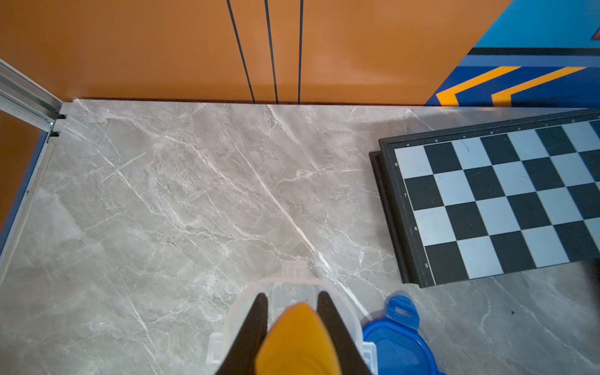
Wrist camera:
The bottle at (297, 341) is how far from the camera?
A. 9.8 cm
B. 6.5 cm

B.

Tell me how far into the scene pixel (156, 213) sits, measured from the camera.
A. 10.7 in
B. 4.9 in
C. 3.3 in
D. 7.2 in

A.

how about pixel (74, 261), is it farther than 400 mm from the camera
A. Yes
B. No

B.

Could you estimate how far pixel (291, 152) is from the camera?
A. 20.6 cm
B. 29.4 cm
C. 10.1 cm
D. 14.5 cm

B.

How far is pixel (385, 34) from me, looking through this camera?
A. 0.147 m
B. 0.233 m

B.

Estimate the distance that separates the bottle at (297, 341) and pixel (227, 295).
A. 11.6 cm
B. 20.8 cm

B.

